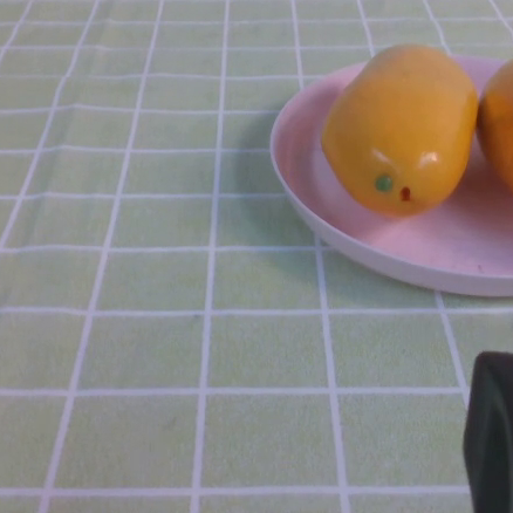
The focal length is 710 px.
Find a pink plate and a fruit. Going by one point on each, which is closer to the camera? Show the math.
Pink plate: at (478, 245), depth ≈ 32.0 cm
Fruit: at (397, 134), depth ≈ 29.0 cm
Comparison: 29.0 < 32.0
Closer: fruit
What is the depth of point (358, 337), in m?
0.282
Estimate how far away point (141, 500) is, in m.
0.233
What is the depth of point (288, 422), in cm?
25.3
